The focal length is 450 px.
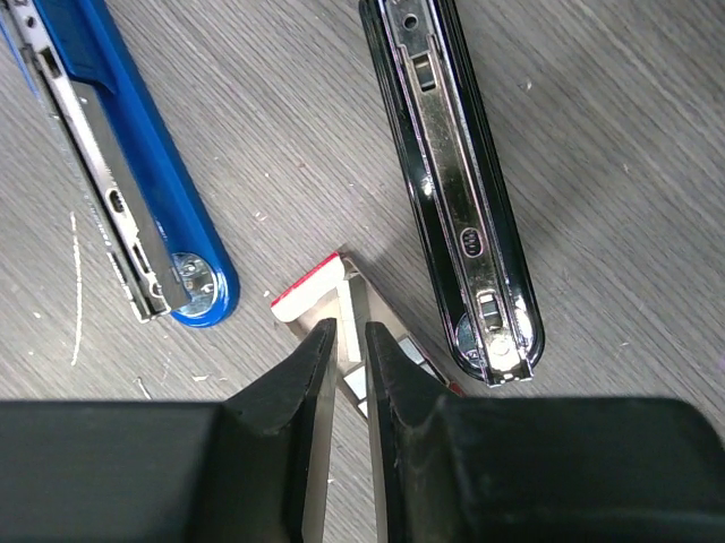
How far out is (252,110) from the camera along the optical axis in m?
0.18

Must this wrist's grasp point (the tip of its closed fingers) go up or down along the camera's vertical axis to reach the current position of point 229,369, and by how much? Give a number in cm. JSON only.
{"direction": "down", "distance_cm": 2.6}

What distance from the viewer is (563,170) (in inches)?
6.27

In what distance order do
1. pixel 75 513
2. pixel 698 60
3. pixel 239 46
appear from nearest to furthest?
1. pixel 75 513
2. pixel 698 60
3. pixel 239 46

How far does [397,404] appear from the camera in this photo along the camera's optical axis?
0.08 m

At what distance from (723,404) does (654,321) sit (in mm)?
42

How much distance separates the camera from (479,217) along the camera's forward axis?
0.469 feet

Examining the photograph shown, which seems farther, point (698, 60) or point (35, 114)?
point (35, 114)

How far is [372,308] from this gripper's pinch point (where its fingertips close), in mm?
37

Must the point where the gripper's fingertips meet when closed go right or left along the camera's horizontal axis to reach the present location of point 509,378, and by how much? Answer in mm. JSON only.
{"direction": "right", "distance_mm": 53}

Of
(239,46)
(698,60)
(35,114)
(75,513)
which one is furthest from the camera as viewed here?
(35,114)

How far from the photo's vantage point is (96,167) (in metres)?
0.17

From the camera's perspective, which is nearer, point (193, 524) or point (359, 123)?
point (193, 524)

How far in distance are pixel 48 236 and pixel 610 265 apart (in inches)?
9.76

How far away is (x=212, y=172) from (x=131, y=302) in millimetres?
62

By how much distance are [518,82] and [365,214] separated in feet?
0.24

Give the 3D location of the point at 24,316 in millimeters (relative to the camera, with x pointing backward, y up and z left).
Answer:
(-227, -20, 171)

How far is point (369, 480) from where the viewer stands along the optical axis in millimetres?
206

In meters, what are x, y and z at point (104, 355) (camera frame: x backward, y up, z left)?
(-0.222, -0.040, 0.126)

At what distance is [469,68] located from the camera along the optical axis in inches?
5.73

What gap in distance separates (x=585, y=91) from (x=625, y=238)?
0.05 meters

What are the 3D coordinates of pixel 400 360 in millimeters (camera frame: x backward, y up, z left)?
(-105, -20, -10)

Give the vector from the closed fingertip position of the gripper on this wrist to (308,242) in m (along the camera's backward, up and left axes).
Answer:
(-0.036, 0.032, 0.018)

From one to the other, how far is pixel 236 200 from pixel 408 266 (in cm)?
7.8

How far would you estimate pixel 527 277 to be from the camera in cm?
15.9

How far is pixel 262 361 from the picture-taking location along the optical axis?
0.668 ft

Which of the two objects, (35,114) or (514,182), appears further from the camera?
(35,114)
